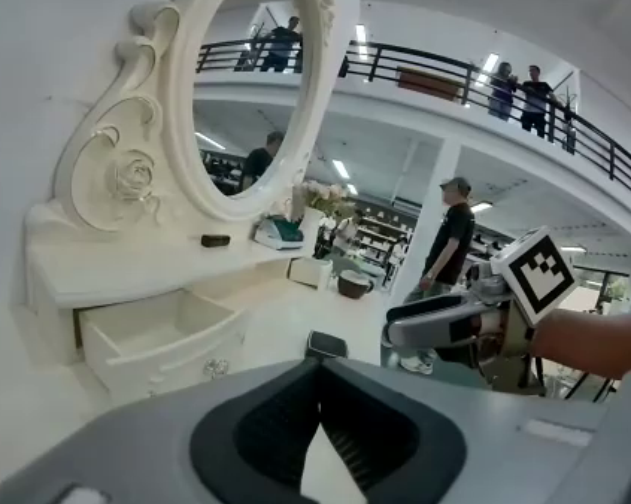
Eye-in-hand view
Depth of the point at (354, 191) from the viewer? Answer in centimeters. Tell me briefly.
Depth: 500.6 centimeters.
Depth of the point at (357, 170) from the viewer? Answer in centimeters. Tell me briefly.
Depth: 459.6 centimeters.
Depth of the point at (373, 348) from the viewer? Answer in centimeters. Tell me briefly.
Depth: 41.8 centimeters.
